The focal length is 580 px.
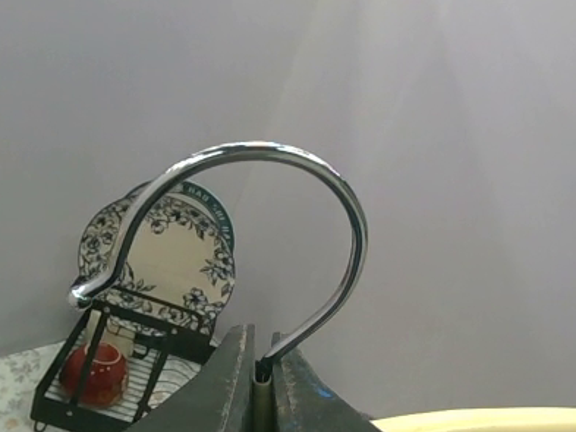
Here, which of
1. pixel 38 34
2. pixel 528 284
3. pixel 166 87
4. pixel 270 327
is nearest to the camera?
pixel 38 34

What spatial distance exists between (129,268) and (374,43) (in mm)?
536

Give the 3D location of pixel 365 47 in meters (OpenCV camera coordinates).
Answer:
(0.127, -0.276, 0.984)

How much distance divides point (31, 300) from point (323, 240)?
1.717 ft

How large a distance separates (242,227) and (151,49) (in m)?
0.44

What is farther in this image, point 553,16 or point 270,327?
point 270,327

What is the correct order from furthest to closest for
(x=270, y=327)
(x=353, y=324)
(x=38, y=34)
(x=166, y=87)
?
1. (x=270, y=327)
2. (x=353, y=324)
3. (x=166, y=87)
4. (x=38, y=34)

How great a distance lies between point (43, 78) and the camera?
2.585 feet

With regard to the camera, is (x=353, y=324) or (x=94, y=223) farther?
(x=353, y=324)

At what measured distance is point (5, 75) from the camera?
75.1cm

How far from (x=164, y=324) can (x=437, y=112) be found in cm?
51.7

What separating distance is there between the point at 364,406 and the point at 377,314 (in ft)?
0.58

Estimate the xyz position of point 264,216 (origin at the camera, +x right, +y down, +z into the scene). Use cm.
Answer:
(-4.8, 0.2, 116.1)

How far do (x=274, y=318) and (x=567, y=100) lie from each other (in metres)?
0.65

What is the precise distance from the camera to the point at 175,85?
94.2 centimetres

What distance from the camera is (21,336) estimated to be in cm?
97.2

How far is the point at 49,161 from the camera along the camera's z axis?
0.85 metres

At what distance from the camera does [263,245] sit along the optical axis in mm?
1168

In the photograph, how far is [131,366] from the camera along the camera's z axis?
100.3cm

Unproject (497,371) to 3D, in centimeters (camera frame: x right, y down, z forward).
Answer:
(31.7, 23.6, 85.9)

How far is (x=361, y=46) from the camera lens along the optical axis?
991mm

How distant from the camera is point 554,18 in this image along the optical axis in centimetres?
79.0

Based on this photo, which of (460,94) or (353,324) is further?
(353,324)
